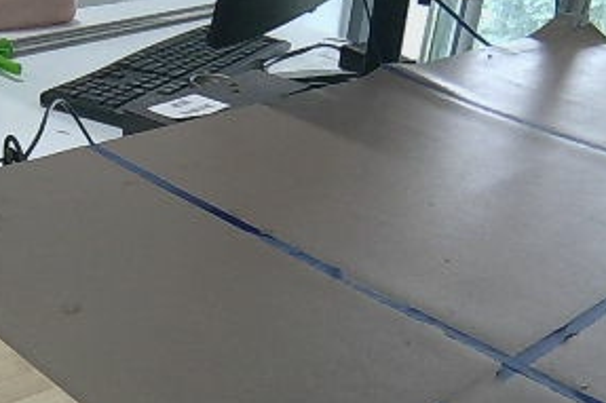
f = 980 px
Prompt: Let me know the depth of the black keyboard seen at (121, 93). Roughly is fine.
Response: around 118cm

